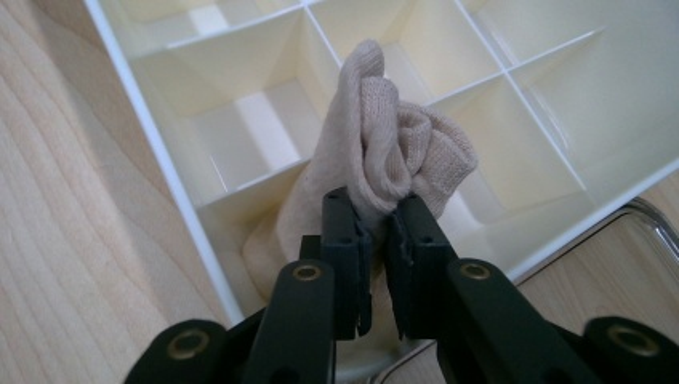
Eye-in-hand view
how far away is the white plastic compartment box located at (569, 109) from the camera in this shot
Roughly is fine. 8 inches.
